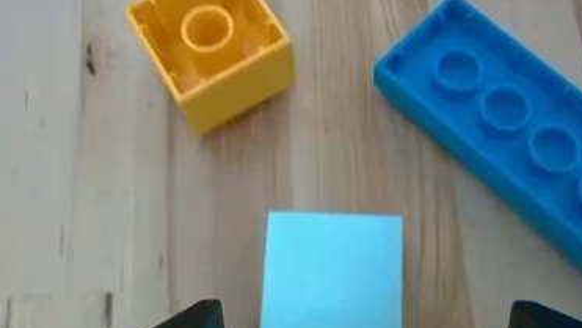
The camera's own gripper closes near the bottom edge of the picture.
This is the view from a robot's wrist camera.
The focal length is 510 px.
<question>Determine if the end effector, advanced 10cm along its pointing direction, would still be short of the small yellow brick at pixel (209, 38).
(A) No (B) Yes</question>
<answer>A</answer>
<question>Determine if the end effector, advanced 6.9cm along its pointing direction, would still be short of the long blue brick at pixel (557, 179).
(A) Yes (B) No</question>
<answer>B</answer>
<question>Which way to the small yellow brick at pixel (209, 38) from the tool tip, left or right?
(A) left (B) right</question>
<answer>A</answer>
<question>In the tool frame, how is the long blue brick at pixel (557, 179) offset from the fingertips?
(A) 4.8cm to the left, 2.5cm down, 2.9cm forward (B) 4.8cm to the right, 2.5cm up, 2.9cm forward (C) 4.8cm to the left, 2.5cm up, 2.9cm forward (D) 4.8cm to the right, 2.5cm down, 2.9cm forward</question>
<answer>B</answer>
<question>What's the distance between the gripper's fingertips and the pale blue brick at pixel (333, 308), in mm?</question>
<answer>11mm</answer>
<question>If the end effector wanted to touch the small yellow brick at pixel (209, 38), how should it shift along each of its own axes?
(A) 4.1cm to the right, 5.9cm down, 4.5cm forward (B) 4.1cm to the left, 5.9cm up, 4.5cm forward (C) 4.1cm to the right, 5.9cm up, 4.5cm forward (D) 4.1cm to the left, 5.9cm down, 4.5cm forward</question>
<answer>B</answer>
